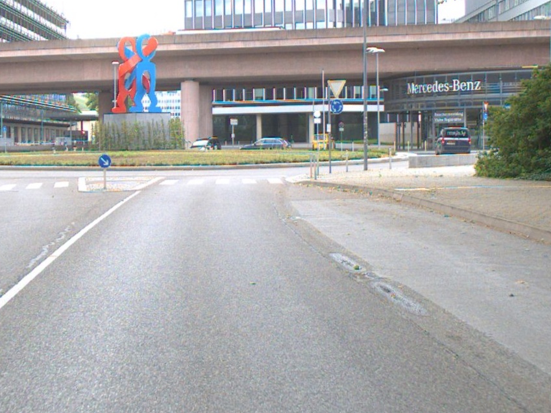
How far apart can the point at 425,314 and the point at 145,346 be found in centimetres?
307

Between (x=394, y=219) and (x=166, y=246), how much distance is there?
20.7 feet

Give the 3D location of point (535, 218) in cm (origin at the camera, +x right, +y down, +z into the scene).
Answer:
(438, 18, 1800)

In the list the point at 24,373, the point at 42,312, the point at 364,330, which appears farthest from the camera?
the point at 42,312

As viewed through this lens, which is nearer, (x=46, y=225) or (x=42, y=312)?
(x=42, y=312)

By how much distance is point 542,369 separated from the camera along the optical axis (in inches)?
294

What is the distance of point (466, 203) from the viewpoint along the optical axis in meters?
22.1

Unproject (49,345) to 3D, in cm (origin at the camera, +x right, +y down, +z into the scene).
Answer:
(-174, 102, 803)

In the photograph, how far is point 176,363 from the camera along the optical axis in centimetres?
751

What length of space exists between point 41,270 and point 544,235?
775 cm

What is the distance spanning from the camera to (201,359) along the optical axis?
7576 mm

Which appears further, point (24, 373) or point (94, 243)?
point (94, 243)

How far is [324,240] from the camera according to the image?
56.6 ft

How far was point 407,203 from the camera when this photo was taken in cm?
2531

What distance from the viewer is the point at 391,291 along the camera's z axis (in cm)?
1153

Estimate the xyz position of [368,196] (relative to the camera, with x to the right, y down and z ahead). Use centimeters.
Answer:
(249, -27, 2842)

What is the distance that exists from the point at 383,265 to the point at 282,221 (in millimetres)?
7287

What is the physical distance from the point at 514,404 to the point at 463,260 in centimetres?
750

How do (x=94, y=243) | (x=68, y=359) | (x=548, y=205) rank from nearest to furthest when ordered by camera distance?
(x=68, y=359), (x=94, y=243), (x=548, y=205)

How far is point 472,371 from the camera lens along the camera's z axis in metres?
7.42

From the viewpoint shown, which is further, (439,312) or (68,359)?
(439,312)

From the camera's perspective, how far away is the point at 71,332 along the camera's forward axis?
335 inches

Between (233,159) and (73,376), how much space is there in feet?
163
